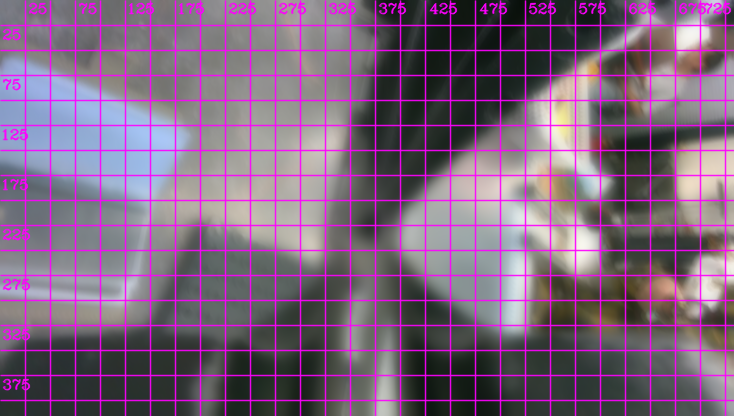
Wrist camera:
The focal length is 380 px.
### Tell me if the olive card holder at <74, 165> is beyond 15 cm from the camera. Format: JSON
{"answer": true}

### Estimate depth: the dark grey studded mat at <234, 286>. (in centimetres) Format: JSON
{"answer_cm": 29.8}

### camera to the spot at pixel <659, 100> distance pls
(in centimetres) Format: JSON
{"answer_cm": 290.5}

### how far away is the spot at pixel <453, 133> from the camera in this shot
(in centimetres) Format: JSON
{"answer_cm": 12.5}

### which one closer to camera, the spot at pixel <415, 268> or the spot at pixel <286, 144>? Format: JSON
{"answer": "spot at pixel <286, 144>"}

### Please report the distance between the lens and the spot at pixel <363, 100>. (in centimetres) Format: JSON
{"answer_cm": 46.0}

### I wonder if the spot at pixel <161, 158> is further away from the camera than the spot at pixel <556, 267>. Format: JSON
{"answer": false}

